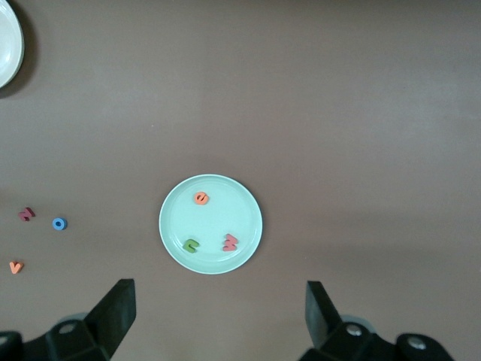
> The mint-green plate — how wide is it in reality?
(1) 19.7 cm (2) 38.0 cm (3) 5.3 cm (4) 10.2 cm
1
